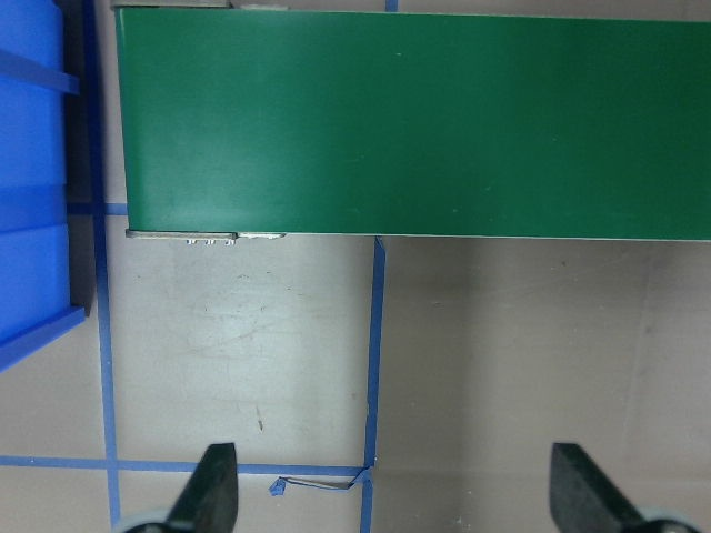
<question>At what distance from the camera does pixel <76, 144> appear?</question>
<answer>425 mm</answer>
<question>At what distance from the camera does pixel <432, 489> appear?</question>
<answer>491 mm</answer>
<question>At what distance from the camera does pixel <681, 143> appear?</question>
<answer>364 mm</answer>
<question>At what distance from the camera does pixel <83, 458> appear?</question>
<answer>479 mm</answer>
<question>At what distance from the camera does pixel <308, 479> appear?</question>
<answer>486 mm</answer>
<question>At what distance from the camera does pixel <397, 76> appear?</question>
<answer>354 mm</answer>
